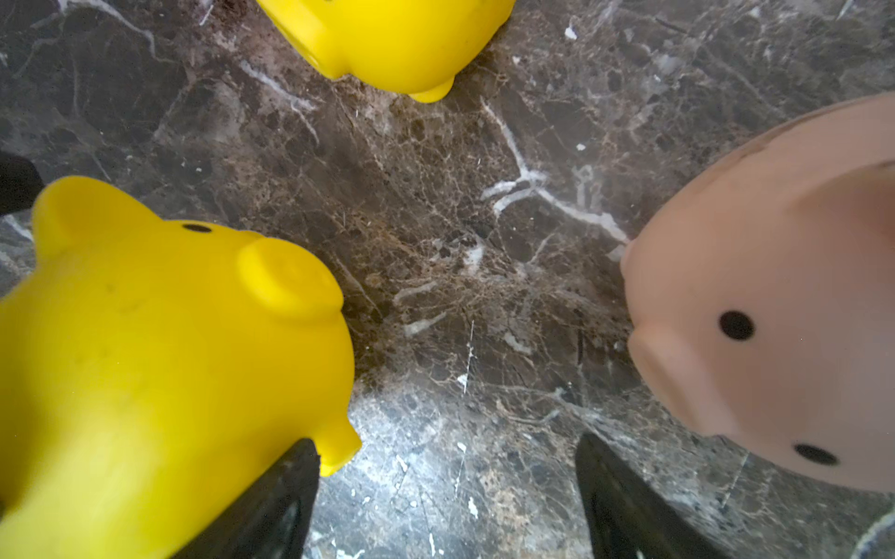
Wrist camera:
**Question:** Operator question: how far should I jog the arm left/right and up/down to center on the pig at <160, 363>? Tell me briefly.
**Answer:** You'd go 2.6 in left and 1.5 in up.

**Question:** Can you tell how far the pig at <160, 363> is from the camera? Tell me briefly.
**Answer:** Close to 2.9 in.

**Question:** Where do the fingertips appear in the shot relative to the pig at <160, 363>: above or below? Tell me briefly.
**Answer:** In the shot, the fingertips are below the pig at <160, 363>.

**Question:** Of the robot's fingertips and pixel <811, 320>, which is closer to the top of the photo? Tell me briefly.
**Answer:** Pixel <811, 320> is closer to the top edge than the robot's fingertips.

